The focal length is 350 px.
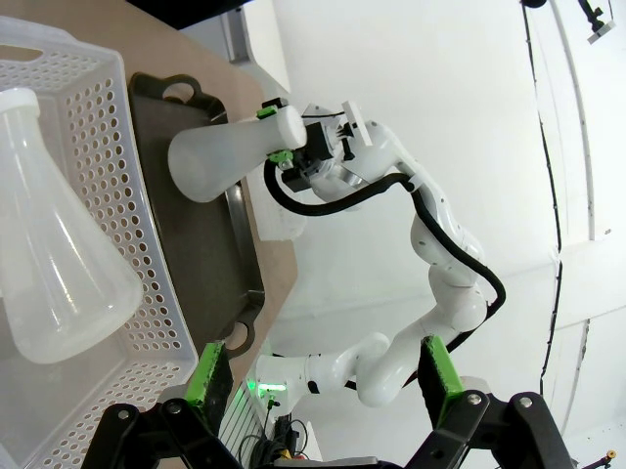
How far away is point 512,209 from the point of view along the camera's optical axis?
5.229ft

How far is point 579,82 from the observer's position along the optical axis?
4.432 ft

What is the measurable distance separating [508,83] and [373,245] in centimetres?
107.0

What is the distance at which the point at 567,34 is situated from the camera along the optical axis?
4.216 feet

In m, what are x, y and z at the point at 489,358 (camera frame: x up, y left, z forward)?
(-0.702, -1.047, 1.843)

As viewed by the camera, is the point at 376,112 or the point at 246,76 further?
the point at 376,112

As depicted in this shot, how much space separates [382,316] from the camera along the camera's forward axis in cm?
185.7

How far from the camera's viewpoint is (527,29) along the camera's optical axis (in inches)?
51.72

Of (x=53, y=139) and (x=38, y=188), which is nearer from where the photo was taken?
(x=38, y=188)

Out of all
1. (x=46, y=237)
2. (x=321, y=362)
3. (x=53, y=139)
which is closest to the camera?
(x=46, y=237)

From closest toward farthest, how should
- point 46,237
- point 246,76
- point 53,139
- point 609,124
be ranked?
1. point 46,237
2. point 53,139
3. point 246,76
4. point 609,124

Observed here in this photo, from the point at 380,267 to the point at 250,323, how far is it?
1273 mm

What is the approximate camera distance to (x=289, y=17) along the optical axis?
4.688 ft

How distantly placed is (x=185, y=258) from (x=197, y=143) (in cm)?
15.2

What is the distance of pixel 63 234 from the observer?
177mm

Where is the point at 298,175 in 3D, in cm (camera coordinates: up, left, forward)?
(9.3, 2.0, 50.6)

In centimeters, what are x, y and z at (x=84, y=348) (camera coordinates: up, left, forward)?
(-6.3, 13.3, 17.0)

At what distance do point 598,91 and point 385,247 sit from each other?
1.505m

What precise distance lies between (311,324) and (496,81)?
1592 mm

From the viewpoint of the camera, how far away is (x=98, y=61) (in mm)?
221

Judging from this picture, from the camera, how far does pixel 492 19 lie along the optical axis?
4.393ft

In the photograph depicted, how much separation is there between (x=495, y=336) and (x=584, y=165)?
1086 millimetres
